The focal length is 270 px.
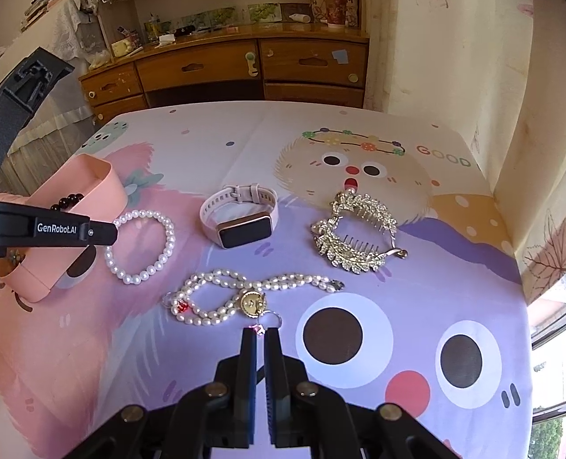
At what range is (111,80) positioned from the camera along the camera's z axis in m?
0.842

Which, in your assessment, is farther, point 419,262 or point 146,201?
point 146,201

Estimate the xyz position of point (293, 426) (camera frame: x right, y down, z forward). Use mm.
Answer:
(4, 56, 62)

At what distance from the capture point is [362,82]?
75.9cm

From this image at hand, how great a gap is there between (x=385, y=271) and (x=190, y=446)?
0.602 feet

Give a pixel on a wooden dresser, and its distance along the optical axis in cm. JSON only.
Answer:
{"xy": [240, 72], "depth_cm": 80.7}

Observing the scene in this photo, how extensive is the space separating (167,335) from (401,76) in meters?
0.474

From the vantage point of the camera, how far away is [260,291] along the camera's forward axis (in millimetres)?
188

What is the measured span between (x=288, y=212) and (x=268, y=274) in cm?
6.5

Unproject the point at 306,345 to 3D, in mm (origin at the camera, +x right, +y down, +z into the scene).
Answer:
(16, 74, 162)

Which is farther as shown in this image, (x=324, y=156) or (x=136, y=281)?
(x=324, y=156)

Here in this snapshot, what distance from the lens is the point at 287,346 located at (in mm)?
163

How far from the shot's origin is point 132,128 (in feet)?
1.336

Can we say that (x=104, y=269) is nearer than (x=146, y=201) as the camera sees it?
Yes

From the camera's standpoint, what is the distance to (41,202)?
24.7 cm

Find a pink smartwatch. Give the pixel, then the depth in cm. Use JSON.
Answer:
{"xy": [245, 222], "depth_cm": 20.2}

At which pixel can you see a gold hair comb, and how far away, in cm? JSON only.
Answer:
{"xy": [360, 239], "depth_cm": 21.8}

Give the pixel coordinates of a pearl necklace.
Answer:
[232, 292]

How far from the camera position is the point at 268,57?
2.474 feet

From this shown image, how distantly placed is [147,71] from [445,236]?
1.089m

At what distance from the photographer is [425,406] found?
0.421 feet
